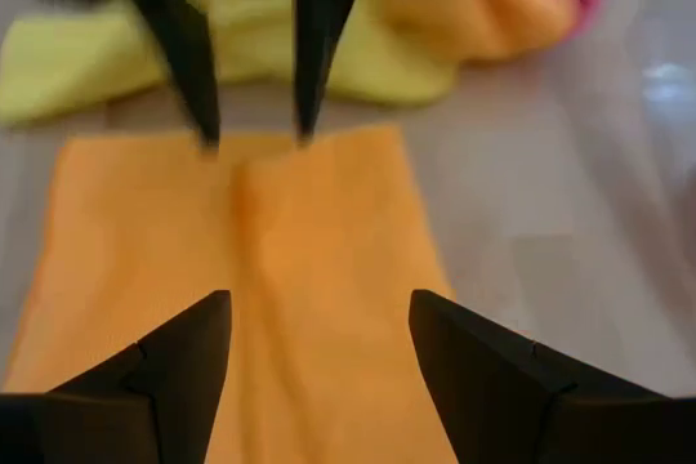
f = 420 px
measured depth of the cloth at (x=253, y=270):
22.2cm.
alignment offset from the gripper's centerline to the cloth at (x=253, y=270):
3.0cm left and 4.0cm down.
